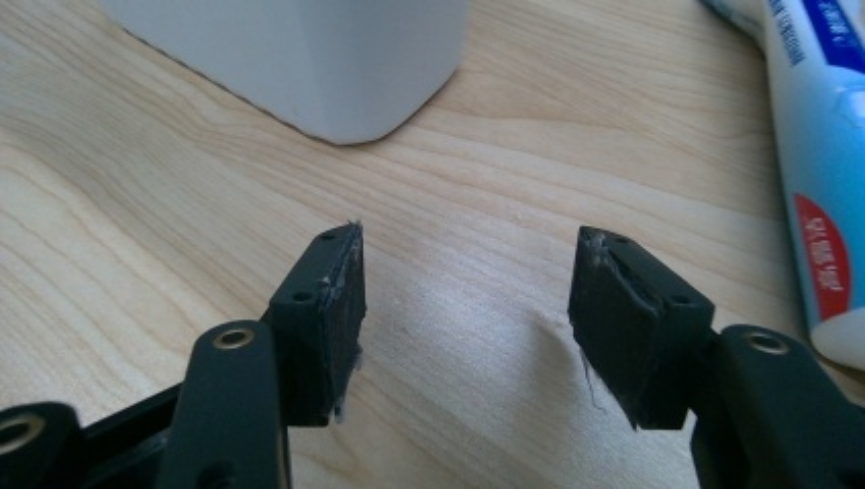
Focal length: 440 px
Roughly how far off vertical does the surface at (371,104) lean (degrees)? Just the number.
1
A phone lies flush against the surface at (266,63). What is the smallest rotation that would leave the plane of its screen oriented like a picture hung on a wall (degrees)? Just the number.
0
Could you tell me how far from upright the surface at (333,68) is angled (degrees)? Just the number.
1
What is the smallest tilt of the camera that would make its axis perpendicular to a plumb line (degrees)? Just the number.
58
